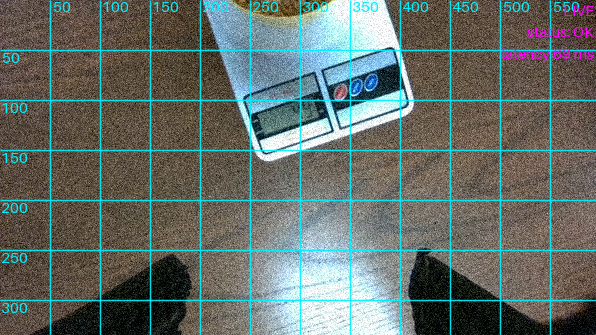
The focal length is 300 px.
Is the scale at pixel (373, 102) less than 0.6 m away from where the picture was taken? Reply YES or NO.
YES

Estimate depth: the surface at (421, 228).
Approx. 0.293 m

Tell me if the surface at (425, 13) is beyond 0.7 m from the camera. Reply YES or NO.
NO

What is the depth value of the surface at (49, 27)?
Approx. 0.284 m

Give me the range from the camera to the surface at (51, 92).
Approx. 0.285 m

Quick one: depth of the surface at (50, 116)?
Approx. 0.286 m

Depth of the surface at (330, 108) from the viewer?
Approx. 0.271 m

